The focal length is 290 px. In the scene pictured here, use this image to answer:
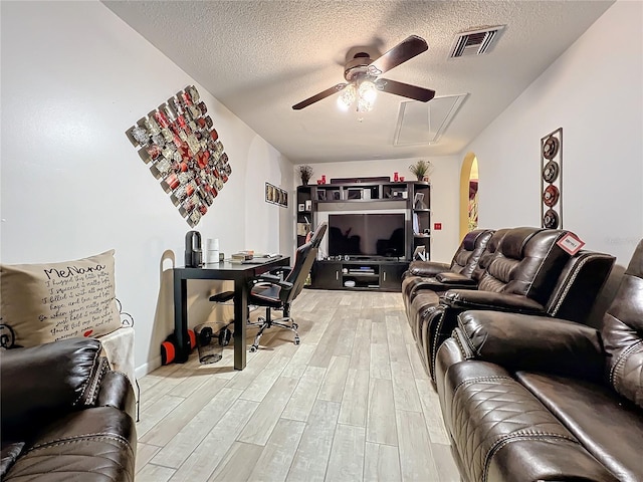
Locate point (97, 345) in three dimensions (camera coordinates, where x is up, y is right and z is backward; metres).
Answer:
(-0.34, -0.72, -0.92)

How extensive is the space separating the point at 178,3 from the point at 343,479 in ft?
8.49

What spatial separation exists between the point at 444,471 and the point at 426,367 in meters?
0.83

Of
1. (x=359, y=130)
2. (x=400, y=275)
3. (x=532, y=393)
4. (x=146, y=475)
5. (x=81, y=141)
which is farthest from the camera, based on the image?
(x=400, y=275)

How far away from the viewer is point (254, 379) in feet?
6.43

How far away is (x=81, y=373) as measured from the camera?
0.84 metres

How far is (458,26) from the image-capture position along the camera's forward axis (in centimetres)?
187

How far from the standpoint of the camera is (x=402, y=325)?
3.08m

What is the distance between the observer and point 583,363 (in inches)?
43.5

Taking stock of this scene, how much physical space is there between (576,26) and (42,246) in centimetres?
335

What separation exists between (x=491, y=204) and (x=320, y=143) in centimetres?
245

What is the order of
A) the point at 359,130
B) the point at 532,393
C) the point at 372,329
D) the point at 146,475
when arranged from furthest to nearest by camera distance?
1. the point at 359,130
2. the point at 372,329
3. the point at 146,475
4. the point at 532,393

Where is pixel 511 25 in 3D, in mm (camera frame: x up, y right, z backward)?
(1394, 1232, -1855)

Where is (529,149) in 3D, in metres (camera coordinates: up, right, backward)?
(0.85, 1.92, -2.64)

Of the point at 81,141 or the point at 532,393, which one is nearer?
the point at 532,393

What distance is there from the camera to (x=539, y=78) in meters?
2.47

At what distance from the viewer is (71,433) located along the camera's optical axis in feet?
2.39

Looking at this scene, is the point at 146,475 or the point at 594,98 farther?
the point at 594,98

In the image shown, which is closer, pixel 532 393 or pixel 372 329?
pixel 532 393

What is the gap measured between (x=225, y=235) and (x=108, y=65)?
5.44 ft

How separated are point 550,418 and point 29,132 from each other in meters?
2.32

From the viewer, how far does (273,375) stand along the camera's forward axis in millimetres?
2016

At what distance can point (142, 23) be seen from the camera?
6.09 feet
